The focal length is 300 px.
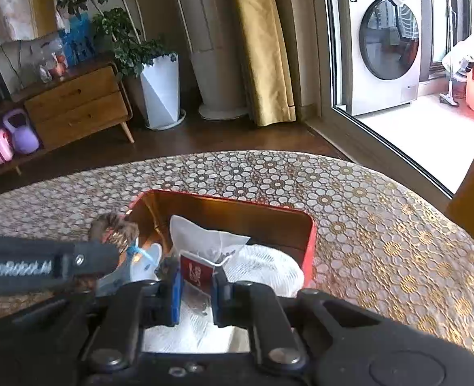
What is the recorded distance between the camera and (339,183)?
37.3 cm

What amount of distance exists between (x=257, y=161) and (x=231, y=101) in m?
1.192

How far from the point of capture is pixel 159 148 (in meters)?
1.464

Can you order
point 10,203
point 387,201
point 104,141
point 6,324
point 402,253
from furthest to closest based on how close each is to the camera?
point 104,141
point 10,203
point 387,201
point 402,253
point 6,324

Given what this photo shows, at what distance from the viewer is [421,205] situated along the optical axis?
0.322m

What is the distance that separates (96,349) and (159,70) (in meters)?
1.512

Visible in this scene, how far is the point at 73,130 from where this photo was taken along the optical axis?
136.9cm

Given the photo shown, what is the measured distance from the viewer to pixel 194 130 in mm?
1560

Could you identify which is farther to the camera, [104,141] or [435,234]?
[104,141]

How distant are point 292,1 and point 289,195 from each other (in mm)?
1089

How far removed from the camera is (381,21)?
121.4 cm

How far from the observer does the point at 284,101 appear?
4.586 ft

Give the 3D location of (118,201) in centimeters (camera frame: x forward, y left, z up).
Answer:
(40.5, 16.7, -1.2)

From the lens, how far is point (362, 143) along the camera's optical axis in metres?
1.174

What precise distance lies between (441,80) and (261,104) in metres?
1.445

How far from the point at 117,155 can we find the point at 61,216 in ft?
3.807

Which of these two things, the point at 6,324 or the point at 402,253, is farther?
the point at 402,253

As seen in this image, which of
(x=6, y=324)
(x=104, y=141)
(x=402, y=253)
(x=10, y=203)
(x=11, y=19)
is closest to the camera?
(x=6, y=324)

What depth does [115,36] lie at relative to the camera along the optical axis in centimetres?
130.1

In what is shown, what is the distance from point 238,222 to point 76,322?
0.231 meters

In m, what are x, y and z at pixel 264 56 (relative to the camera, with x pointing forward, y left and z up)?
(1.242, -0.133, 0.601)

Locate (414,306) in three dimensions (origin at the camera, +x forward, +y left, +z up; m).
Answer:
(0.231, -0.169, -0.102)
